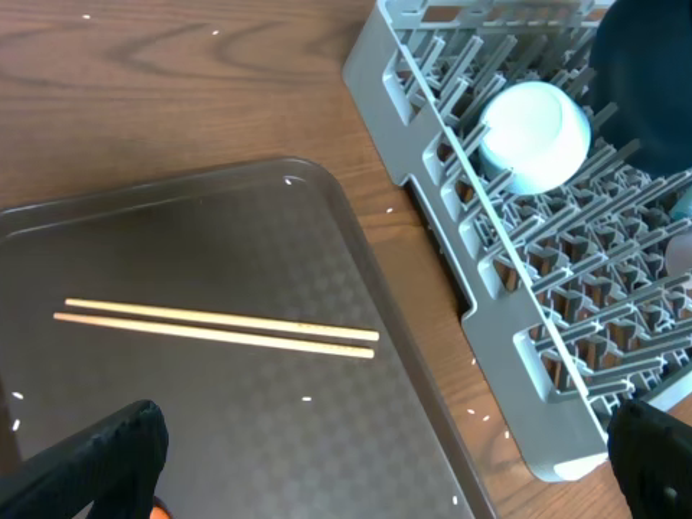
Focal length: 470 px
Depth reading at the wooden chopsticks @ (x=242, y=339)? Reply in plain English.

Somewhere near 38.2 centimetres.

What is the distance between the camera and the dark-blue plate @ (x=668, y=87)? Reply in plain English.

Close to 40.3 centimetres.

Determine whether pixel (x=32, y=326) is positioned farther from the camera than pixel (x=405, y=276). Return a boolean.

False

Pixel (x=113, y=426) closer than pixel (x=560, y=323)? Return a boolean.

True

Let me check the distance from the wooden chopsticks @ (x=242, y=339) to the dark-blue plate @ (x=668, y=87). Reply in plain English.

approx 43.9 centimetres

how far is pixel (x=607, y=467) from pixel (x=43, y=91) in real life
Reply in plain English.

roughly 62.3 centimetres

